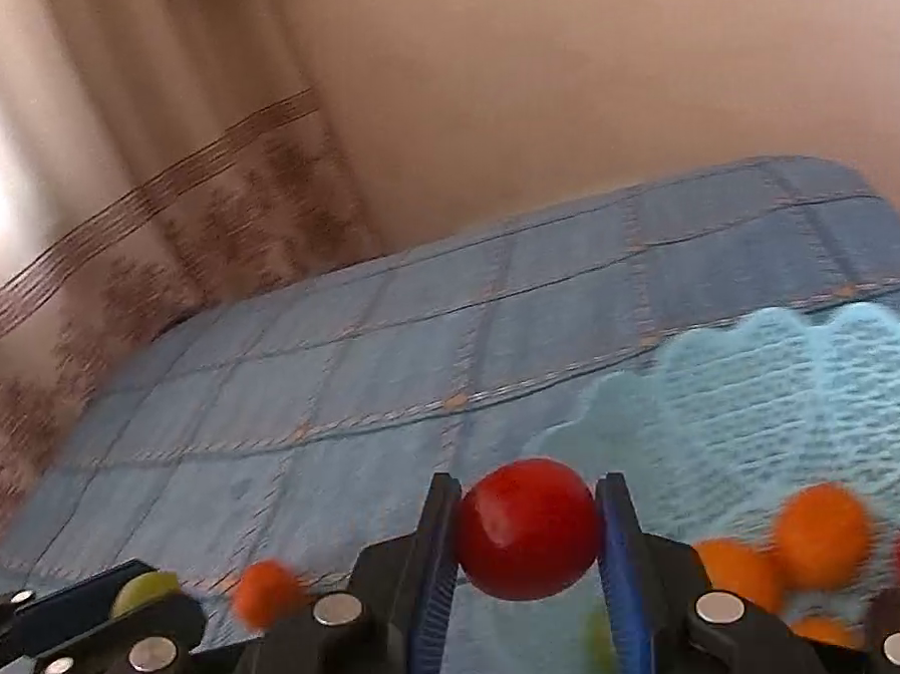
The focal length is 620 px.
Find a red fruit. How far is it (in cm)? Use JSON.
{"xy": [527, 526], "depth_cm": 10.7}
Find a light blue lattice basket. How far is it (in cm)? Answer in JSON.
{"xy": [894, 408], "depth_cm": 22.8}
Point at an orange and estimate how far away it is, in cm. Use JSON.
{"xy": [822, 531], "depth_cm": 18.7}
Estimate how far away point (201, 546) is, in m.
0.351
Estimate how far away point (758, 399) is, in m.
0.260
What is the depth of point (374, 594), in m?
0.084
